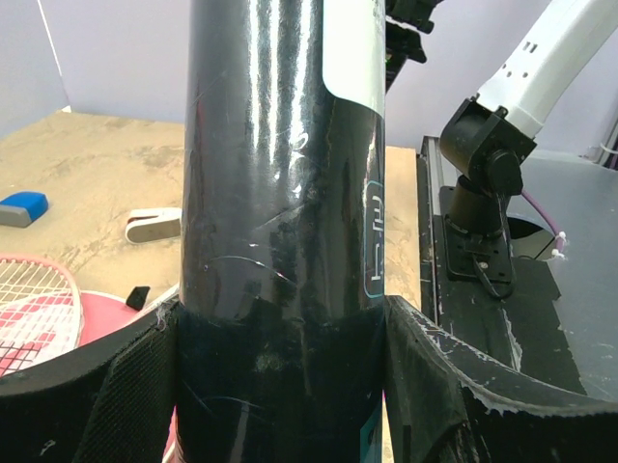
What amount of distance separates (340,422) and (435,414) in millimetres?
25

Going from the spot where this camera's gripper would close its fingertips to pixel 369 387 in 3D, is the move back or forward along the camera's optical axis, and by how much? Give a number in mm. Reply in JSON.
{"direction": "back", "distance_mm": 37}

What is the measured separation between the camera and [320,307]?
10.3 centimetres

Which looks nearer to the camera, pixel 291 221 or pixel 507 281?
pixel 291 221

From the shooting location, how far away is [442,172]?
25.58 inches

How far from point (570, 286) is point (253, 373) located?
435mm

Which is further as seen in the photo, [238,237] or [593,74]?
[593,74]

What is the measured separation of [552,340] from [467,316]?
74 millimetres

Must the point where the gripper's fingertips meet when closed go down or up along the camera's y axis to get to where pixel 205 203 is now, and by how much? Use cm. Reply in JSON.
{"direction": "up", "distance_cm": 3.4}

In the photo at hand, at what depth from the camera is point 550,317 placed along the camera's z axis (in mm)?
388

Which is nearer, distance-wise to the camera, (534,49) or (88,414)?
(88,414)

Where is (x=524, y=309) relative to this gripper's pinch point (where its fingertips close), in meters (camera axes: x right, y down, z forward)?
(0.216, 0.049, 0.250)

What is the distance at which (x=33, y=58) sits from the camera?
30.32 inches

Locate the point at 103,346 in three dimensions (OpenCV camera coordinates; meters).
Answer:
(-0.048, 0.027, 0.097)

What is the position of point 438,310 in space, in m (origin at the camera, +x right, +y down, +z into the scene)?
(0.127, 0.077, 0.403)

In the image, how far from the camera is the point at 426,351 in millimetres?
100

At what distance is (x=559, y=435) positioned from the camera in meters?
0.048

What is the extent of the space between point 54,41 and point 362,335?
3.116ft

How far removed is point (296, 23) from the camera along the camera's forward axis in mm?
104

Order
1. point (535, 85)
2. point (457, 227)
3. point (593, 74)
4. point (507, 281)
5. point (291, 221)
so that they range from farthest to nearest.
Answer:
point (593, 74)
point (457, 227)
point (507, 281)
point (535, 85)
point (291, 221)

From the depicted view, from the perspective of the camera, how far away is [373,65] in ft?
0.383

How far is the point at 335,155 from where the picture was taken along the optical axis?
0.348ft

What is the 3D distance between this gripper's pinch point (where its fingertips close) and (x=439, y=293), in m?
0.309

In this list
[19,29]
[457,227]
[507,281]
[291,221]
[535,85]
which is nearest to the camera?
[291,221]

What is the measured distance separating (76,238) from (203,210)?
1.459 feet

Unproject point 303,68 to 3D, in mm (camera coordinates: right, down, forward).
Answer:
(-1, -41, 104)

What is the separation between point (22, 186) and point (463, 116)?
1.908 feet
